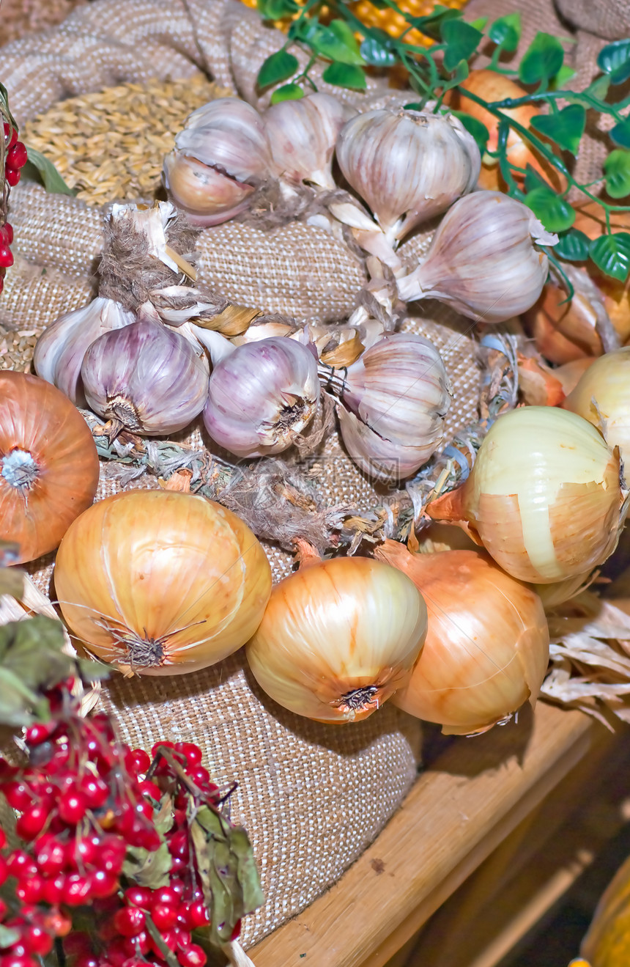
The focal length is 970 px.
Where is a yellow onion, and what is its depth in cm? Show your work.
Position in the image: (161, 581)
Opposite edges: (55, 572), (269, 591)
Apparent size = sqrt((269 - 55)^2 + (591 - 572)^2) = 215 px
Real size ≈ 8.4 cm
Depth = focal length * real size / apparent size = 970 * 8.4 / 215 = 37.9 cm
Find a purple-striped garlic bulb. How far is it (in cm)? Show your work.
Position in the image: (145, 378)
Opposite edges: (83, 363), (206, 394)
Apparent size = sqrt((206 - 83)^2 + (394 - 363)^2) = 127 px
Real size ≈ 5.4 cm
Depth = focal length * real size / apparent size = 970 * 5.4 / 127 = 41.2 cm
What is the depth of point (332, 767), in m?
0.461
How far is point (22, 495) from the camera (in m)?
0.377
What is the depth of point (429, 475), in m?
0.471
